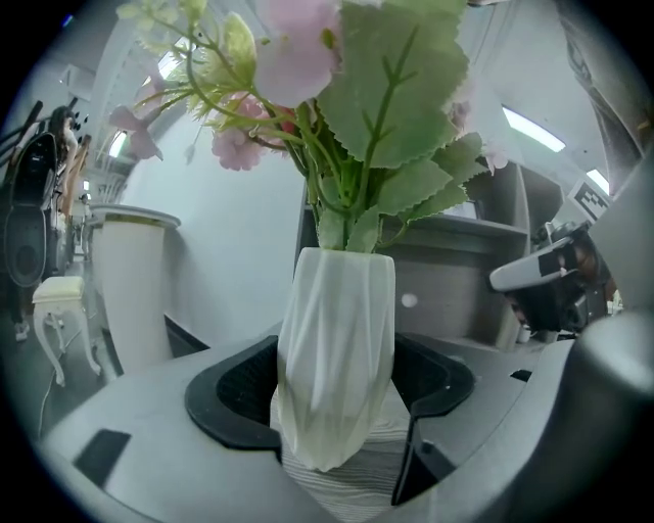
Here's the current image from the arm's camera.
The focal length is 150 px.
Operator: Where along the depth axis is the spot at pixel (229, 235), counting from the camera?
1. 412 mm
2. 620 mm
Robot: 2.
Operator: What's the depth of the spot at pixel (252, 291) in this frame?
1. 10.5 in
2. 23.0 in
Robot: 2.
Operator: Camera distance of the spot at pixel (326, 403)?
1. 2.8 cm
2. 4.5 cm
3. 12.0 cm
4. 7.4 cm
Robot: 4.
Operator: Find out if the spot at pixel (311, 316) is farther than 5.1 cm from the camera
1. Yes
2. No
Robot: 1.
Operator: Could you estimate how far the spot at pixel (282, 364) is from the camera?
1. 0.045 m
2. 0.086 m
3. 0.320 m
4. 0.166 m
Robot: 2.
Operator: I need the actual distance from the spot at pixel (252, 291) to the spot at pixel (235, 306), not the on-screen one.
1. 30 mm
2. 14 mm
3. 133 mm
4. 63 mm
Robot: 3.
